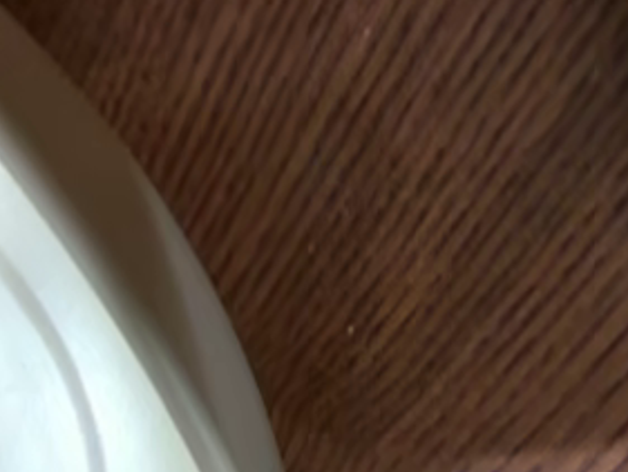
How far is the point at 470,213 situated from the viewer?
92mm

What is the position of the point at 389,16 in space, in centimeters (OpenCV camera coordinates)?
(0.9, -2.5, 8.6)

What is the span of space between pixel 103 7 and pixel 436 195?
4.7cm

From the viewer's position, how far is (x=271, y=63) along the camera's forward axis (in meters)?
0.089

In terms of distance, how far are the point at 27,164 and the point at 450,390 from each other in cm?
6.4

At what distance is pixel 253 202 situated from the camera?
0.095 m

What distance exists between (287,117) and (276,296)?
0.080 feet

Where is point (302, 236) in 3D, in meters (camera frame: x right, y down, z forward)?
(-0.002, 0.000, 0.096)

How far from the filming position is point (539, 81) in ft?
0.281

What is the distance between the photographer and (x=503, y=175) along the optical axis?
3.52 inches

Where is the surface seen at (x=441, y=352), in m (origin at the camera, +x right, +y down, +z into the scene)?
(0.017, 0.016, 0.098)

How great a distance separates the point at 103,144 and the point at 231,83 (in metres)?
0.019

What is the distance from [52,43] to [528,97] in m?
0.059

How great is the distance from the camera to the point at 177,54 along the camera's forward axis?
0.091m

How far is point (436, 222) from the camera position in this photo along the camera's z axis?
0.093 meters

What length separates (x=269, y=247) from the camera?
97 mm

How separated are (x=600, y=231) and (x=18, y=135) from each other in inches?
2.89

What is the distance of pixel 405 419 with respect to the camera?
10.3 cm
